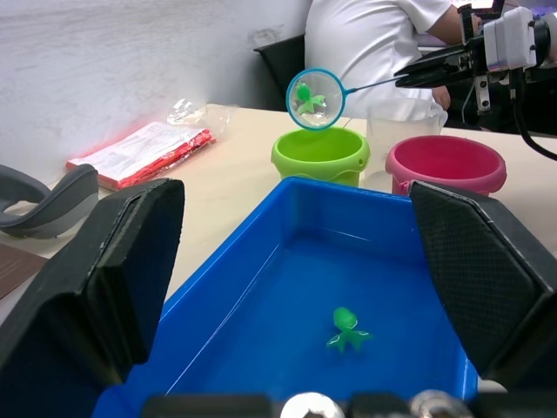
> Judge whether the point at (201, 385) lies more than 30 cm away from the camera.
No
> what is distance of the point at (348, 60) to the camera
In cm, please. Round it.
Approximately 95 cm
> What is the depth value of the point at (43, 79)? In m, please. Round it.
Approximately 0.55 m
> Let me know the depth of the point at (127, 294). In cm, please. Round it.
Approximately 6 cm
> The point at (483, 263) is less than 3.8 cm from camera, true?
No
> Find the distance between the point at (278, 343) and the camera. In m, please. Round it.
Approximately 0.26 m
